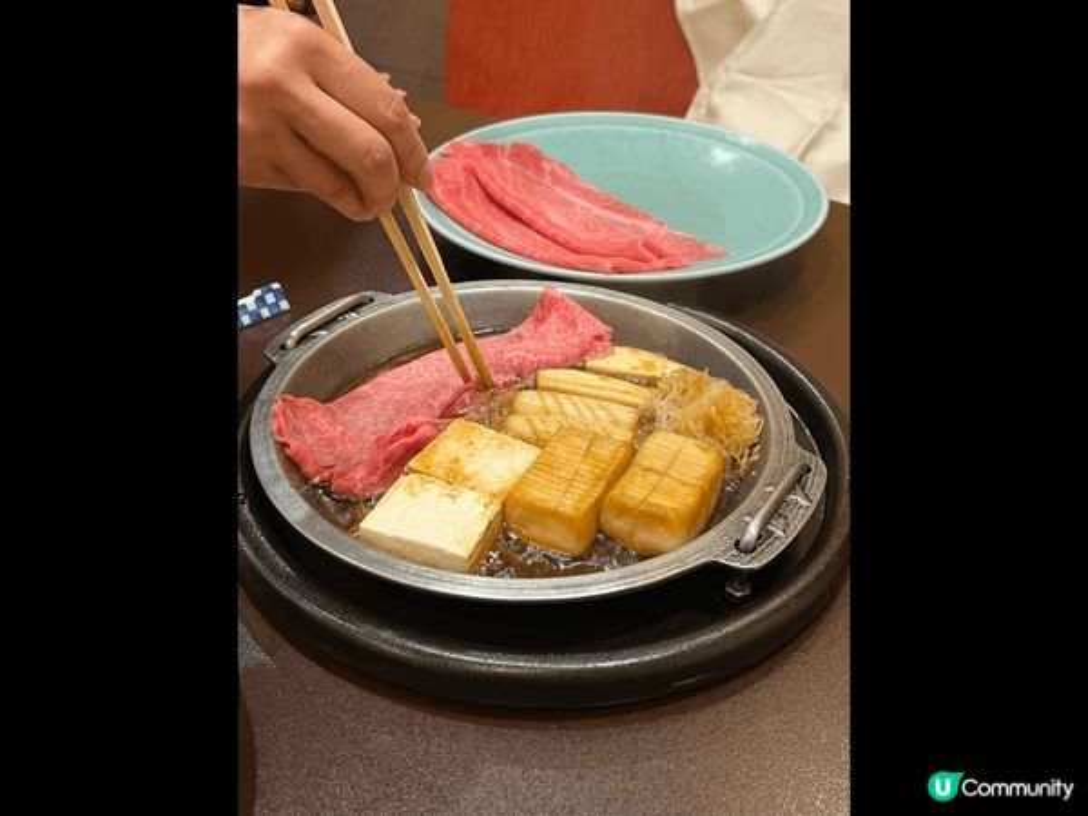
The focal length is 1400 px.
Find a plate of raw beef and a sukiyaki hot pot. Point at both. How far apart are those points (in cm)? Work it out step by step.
Plate of raw beef: pixel (621, 196), depth ≈ 106.0 cm
Sukiyaki hot pot: pixel (517, 477), depth ≈ 68.7 cm
Offset across the image ≈ 20.6 cm
Depth offset = 106.0 - 68.7 = 37.3 cm
Straight-line distance = √(offset across the image² + depth offset²) = √(20.6² + 37.3²) = 42.6 cm
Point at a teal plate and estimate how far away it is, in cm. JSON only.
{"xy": [668, 189], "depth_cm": 105.9}
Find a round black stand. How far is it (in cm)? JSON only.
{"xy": [559, 633], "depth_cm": 63.8}
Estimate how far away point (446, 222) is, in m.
0.934
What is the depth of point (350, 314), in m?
0.794
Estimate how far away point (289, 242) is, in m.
0.942
